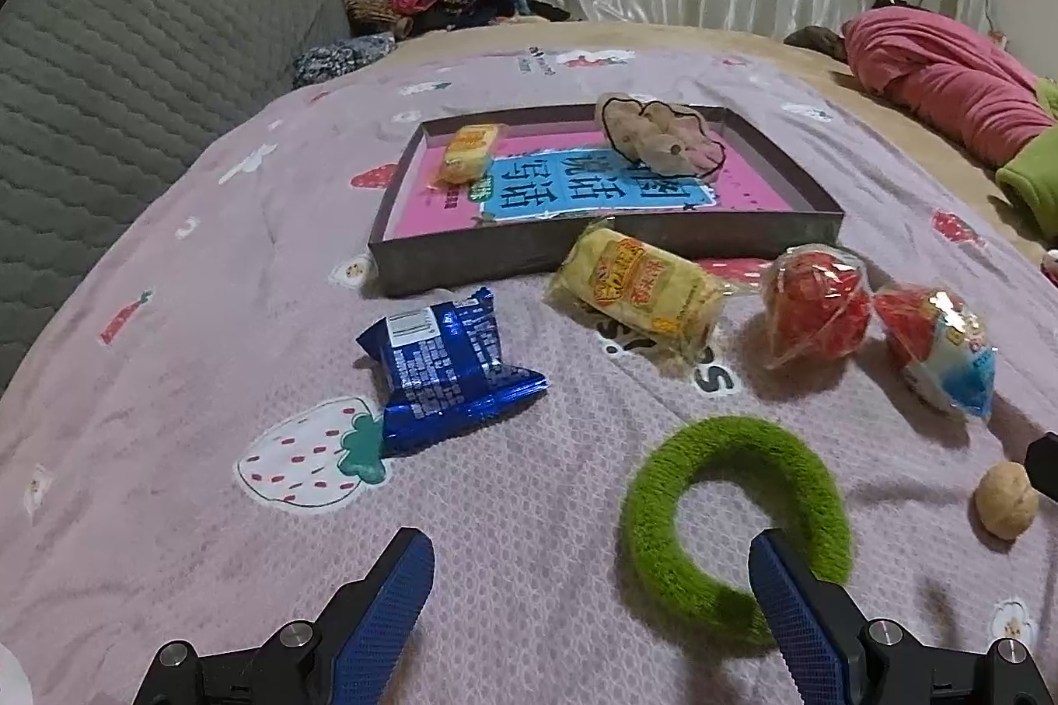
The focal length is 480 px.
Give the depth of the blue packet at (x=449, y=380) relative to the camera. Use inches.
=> 7.2 inches from the camera.
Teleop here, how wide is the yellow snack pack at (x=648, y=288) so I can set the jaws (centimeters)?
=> Maybe 4.0 centimeters.
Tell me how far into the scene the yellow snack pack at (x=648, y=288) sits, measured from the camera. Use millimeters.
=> Estimated at 216 millimeters.
